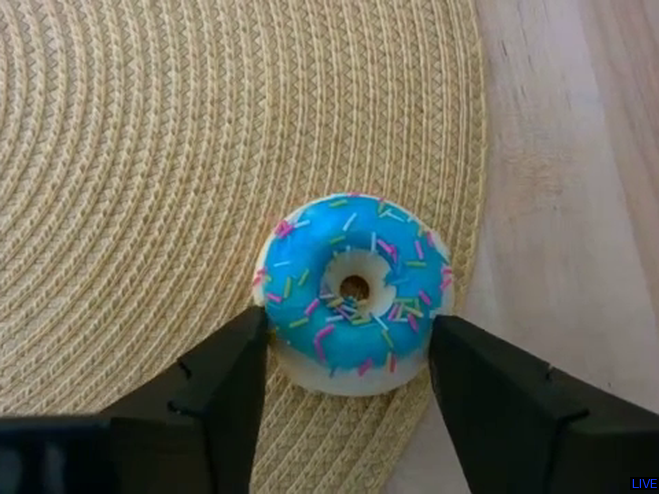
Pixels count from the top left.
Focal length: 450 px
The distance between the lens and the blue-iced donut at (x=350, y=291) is 11 centimeters.
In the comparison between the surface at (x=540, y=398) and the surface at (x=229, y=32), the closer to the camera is the surface at (x=540, y=398).
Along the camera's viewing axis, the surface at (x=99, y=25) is 12 centimeters out.
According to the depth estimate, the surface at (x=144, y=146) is 12 centimeters from the camera.
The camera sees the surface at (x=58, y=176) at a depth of 12 centimeters.
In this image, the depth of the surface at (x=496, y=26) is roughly 14 centimeters.
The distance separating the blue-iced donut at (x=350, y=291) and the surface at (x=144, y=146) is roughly 7 centimeters.
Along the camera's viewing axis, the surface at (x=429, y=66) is 13 centimeters out.
